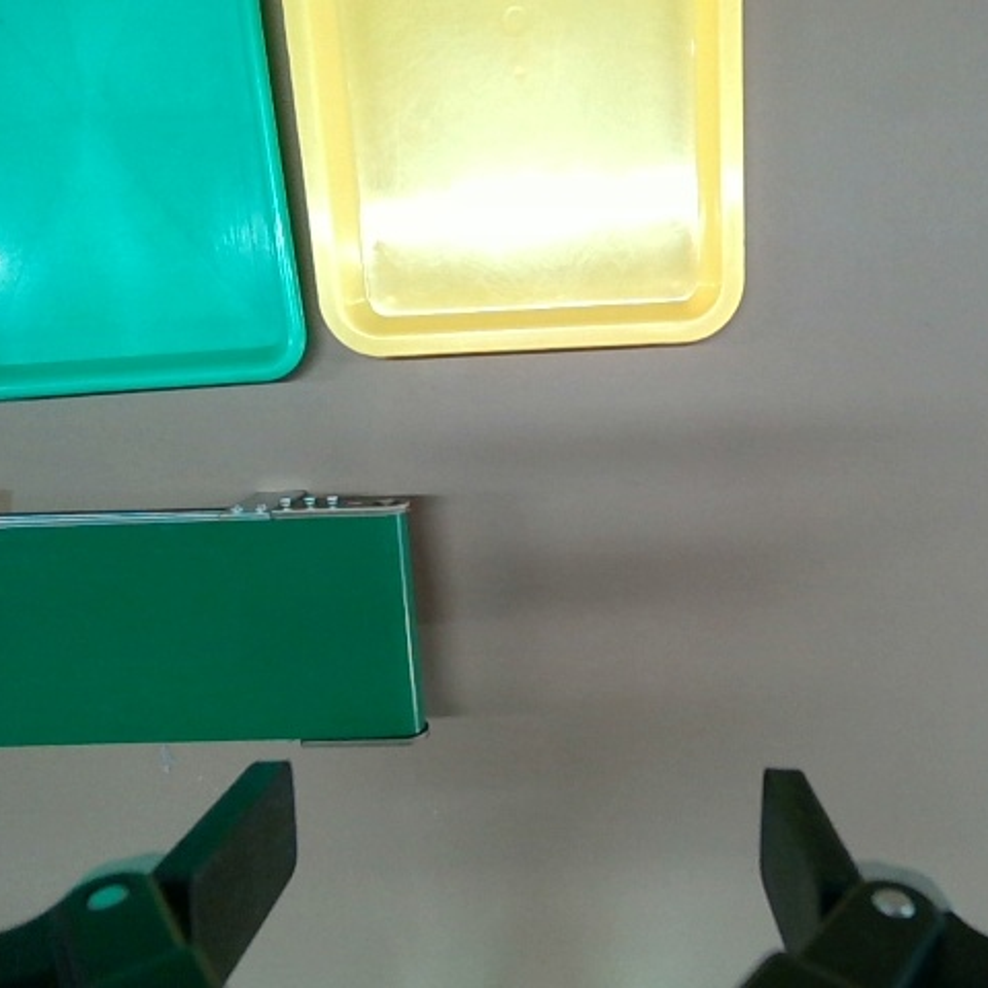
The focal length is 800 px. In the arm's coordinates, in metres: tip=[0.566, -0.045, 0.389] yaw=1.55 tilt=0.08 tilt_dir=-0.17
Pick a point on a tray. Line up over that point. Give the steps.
Tray: pixel (525, 163)
Spot straight below the gripper: (573, 472)
Gap right in the picture ≈ -0.027 m
Gap up in the picture ≈ 0.198 m
Picture right, in the arm's axes = (cos(yaw), sin(yaw)) = (cos(1.55), sin(1.55)) = (0.021, 1.000)
Picture up, in the arm's axes = (-sin(yaw), cos(yaw)) = (-1.000, 0.021)
Move = gap right · picture right + gap up · picture up = -0.027 · (0.021, 1.000) + 0.198 · (-1.000, 0.021) = (-0.199, -0.023) m
Goal = tip + move = (0.566, -0.045) + (-0.199, -0.023) = (0.367, -0.068) m
Length of the move = √((-0.199)² + (-0.023)²) = 0.200 m
Lined up before the move (within 0.02 m)? 0.200 ≥ 0.02, so no
